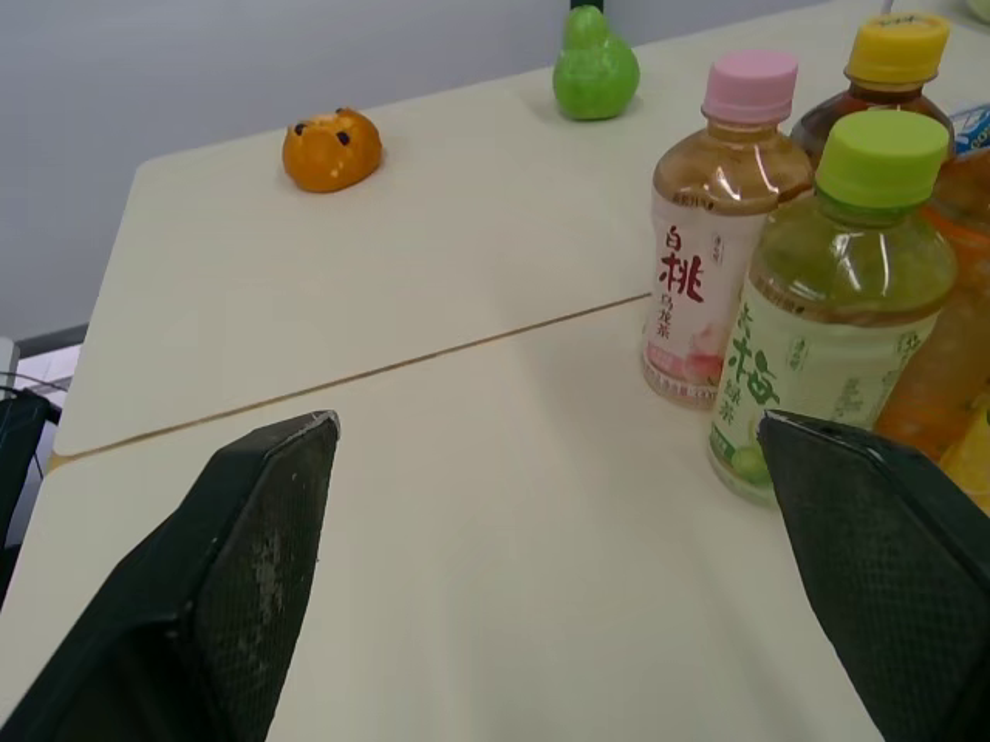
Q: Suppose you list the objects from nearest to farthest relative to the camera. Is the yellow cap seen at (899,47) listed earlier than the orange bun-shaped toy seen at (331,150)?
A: yes
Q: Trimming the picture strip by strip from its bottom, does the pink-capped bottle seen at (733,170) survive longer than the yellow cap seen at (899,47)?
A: no
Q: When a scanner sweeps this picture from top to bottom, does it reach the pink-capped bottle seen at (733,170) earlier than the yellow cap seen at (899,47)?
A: no
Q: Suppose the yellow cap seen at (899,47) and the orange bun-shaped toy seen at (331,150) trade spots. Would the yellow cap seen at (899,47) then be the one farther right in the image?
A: no
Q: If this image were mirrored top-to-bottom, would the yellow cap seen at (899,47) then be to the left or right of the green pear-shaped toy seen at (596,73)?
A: right
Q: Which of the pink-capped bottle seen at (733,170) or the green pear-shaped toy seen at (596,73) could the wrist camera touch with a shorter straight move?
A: the pink-capped bottle
